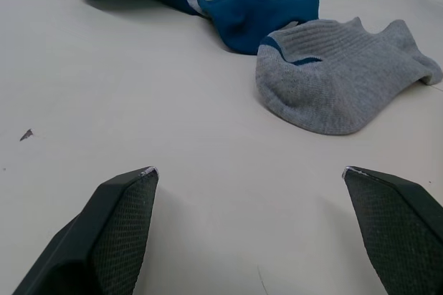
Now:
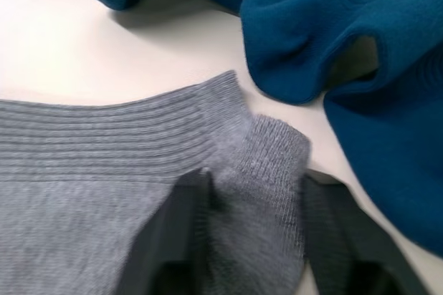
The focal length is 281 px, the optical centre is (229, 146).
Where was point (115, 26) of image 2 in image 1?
[91, 5]
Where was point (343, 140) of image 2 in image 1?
hidden
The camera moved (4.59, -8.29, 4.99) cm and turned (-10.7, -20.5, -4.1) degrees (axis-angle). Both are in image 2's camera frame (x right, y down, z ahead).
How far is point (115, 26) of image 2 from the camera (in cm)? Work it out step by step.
Same point in image 1: (91, 5)
Lens distortion: small
Without the rotation = (91, 5) rotated by (10.7, 20.5, 4.1) degrees = (205, -56)
Shift in x = 205 − 115 = 90 px
Pixels from centre = 205 − 229 = -24 px
Depth = (focal length × move right − pixels from centre × move ahead) ÷ shift = (281 × 4.59 − (-24) × 4.99) ÷ 90 = (1289.79 − (-119.76)) ÷ 90 = 1409.55 ÷ 90 = 15.7 cm
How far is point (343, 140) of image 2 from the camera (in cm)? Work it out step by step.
Same point in image 1: hidden, so can't triangulate
Depth ≈ 10.8 cm
